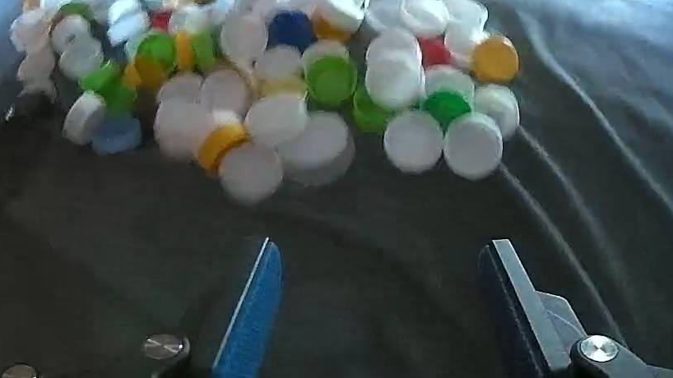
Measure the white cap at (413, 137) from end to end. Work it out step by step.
Real size ≈ 3.3 cm
Opposite edges: (413, 110), (413, 172)
Apparent size = 172 - 110 = 62 px
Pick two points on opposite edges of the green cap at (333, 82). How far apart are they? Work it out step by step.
Real size ≈ 3.0 cm
Opposite edges: (306, 82), (357, 82)
Apparent size = 357 - 306 = 51 px
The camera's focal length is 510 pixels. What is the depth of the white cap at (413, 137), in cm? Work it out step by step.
Depth = focal length · real size / apparent size = 510 · 3.3 / 62 = 27.1 cm
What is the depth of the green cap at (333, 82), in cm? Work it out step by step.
Depth = focal length · real size / apparent size = 510 · 3.0 / 51 = 30.0 cm
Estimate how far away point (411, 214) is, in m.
0.246
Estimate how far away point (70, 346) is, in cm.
19.2
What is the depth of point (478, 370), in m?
0.193
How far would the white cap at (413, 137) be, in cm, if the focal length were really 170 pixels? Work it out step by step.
Depth = focal length · real size / apparent size = 170 · 3.3 / 62 = 9.0 cm
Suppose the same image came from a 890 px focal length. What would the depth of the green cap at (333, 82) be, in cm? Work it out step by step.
Depth = focal length · real size / apparent size = 890 · 3.0 / 51 = 52.4 cm
